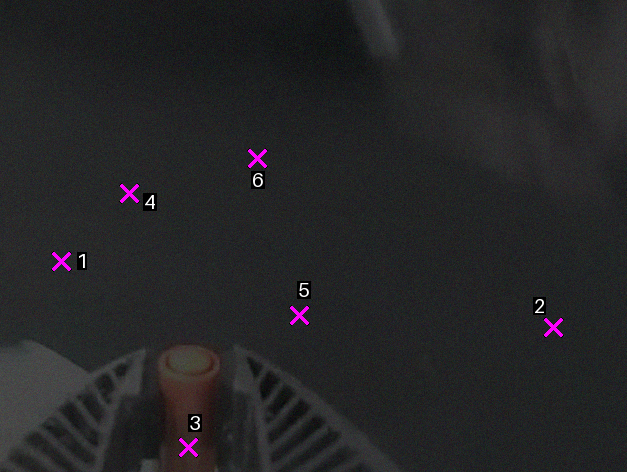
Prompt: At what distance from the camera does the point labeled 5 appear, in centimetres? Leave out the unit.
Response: 43.4

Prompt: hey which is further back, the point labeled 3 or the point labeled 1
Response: point labeled 1

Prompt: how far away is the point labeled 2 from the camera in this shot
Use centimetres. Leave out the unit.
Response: 44.4

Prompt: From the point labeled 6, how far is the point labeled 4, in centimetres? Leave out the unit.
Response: 8.5

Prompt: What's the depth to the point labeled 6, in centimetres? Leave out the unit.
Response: 49.2

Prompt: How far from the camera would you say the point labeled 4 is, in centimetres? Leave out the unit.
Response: 46.9

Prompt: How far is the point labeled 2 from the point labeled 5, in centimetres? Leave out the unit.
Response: 14.1

